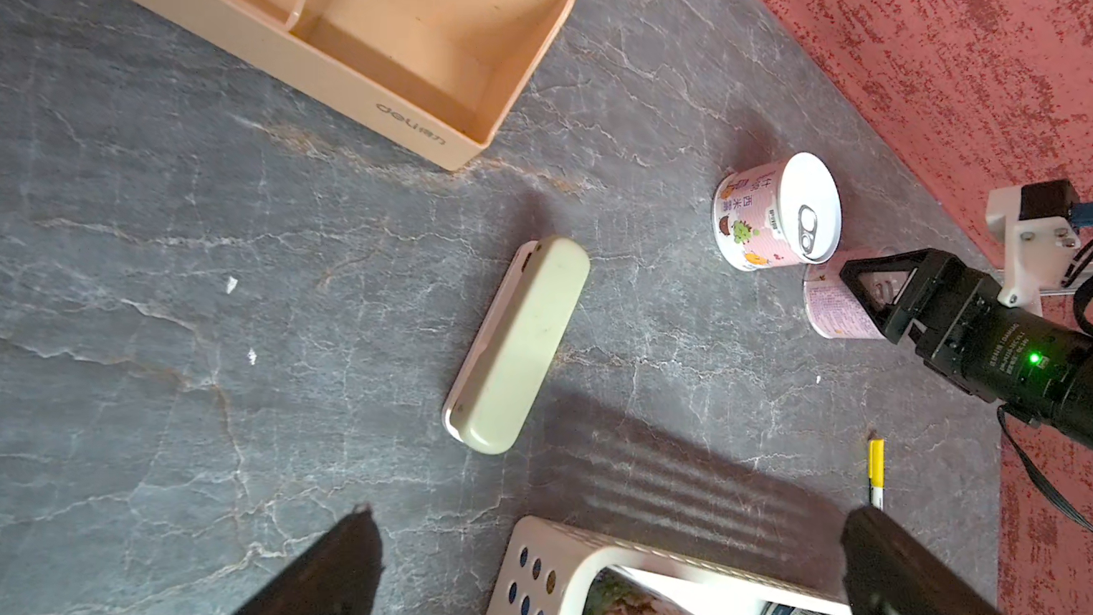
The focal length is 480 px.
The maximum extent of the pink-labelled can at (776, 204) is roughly 3.8 in.
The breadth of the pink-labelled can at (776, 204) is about 2.7 in.
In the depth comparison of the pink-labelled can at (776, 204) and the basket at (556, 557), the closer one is the basket.
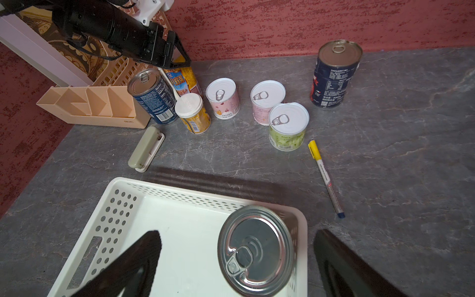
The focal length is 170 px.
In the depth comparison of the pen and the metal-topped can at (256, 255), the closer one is the metal-topped can.
